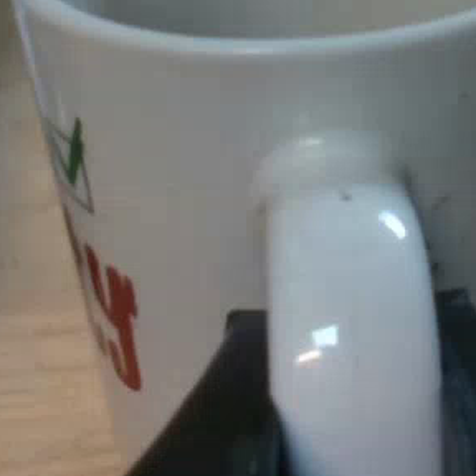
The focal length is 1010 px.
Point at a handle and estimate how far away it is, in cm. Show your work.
Location: (352, 344)
Opposite edges: (267, 338), (436, 329)
Size in pixels = √((436 - 267)² + (338 - 329)²) = 169 px
Actual size ≈ 1.6 cm
Distance = focal length × actual size / size in pixels = 1010 × 1.6 / 169 = 9.6 cm
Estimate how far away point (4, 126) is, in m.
0.296
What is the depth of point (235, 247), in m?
0.135
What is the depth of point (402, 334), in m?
0.093
